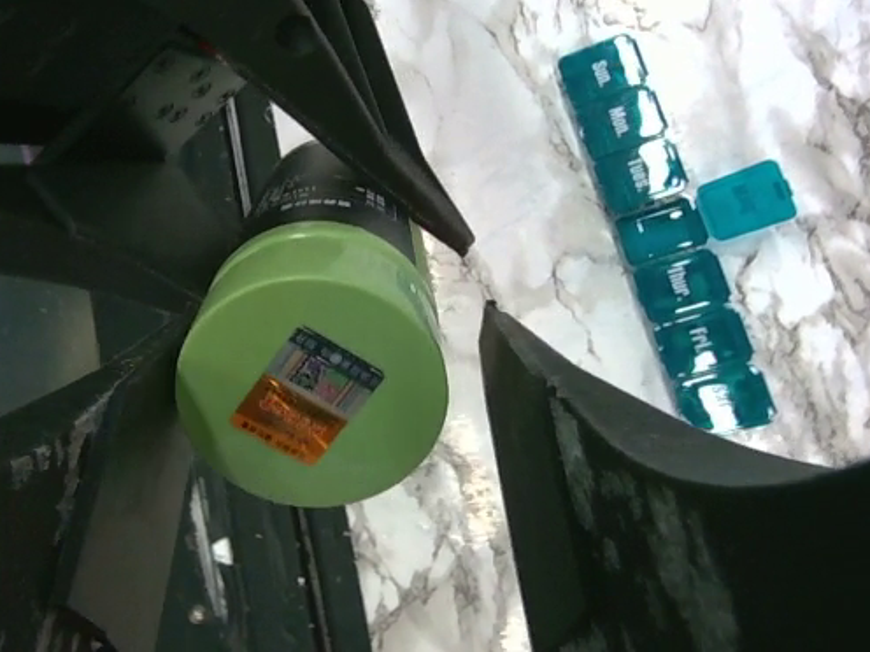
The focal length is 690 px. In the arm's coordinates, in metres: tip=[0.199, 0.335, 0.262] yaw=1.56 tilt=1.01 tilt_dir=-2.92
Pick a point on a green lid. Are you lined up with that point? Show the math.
Green lid: at (311, 363)
Where the gripper would land if lowered straight down: (343, 325)
Error right in the image ≈ 0.005 m (measured parallel to the ground, though from here the point appears left of the landing spot)
Error up in the image ≈ -0.006 m
Image right, in the arm's axes = (cos(yaw), sin(yaw)) = (cos(1.56), sin(1.56)) = (0.011, 1.000)
Image up, in the arm's axes = (-sin(yaw), cos(yaw)) = (-1.000, 0.011)
Move = error right × image right + error up × image up = 0.005 × (0.011, 1.000) + (-0.006) × (-1.000, 0.011) = (0.006, 0.005) m
Target = tip + move = (0.199, 0.335) + (0.006, 0.005) = (0.205, 0.340) m
Length of the move = √(0.006² + 0.005²) = 0.008 m
Lined up (within 0.02 m)? 0.008 < 0.02, so yes
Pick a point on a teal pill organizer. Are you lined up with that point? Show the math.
Teal pill organizer: at (665, 240)
Where the gripper would land if lowered straight down: (343, 325)
Error right in the image ≈ 0.079 m
Error up in the image ≈ 0.035 m
Image right, in the arm's axes = (cos(yaw), sin(yaw)) = (cos(1.56), sin(1.56)) = (0.011, 1.000)
Image up, in the arm's axes = (-sin(yaw), cos(yaw)) = (-1.000, 0.011)
Move = error right × image right + error up × image up = 0.079 × (0.011, 1.000) + 0.035 × (-1.000, 0.011) = (-0.034, 0.079) m
Target = tip + move = (0.199, 0.335) + (-0.034, 0.079) = (0.165, 0.414) m
Length of the move = √((-0.034)² + 0.079²) = 0.086 m
Lined up (within 0.02 m)? 0.086 ≥ 0.02, so no
